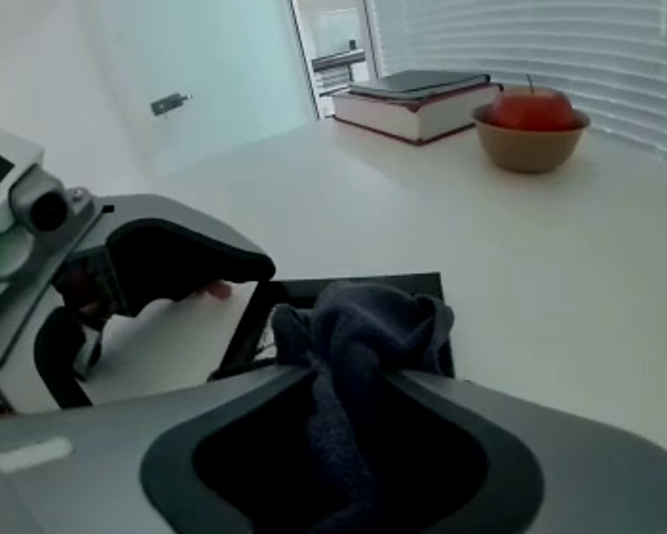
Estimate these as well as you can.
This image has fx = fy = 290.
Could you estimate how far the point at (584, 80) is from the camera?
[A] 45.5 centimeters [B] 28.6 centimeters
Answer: B
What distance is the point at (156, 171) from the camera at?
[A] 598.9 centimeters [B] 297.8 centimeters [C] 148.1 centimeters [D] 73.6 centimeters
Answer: C
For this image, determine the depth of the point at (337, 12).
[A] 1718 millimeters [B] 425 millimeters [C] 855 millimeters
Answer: A
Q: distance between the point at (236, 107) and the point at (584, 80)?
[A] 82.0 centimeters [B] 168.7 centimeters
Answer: B
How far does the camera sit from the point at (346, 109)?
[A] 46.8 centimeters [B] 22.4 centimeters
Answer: A
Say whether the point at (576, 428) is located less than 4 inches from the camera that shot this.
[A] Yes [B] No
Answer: A
